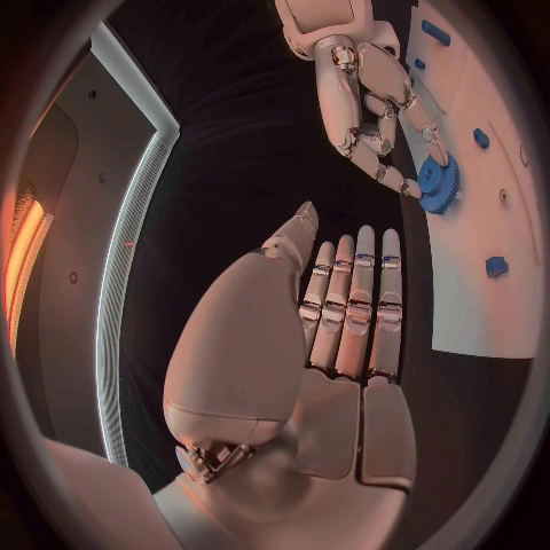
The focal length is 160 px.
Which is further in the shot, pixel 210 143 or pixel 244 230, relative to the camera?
pixel 210 143

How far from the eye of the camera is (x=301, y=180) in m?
0.726

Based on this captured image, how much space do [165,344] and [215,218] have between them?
66.5 centimetres

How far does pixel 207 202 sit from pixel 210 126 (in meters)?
0.710

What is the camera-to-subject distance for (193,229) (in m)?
0.842

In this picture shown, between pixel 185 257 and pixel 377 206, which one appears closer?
pixel 377 206

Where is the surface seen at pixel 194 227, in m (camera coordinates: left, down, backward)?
(0.492, -0.229, -0.843)

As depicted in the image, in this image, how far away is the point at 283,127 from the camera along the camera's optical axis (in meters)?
0.828

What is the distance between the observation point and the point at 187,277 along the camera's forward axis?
0.791m

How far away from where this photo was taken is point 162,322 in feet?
2.580

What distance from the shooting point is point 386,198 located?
590 mm

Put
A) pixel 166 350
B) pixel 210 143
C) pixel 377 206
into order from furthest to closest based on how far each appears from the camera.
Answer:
pixel 210 143, pixel 166 350, pixel 377 206

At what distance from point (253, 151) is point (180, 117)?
114.9cm

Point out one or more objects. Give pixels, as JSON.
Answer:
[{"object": "gear", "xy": [439, 185]}]

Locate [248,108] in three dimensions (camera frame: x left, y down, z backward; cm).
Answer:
(23.0, -106.2, -96.3)

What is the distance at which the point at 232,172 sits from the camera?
0.852m

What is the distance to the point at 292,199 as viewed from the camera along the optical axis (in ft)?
2.354

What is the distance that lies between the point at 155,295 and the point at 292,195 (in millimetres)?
965
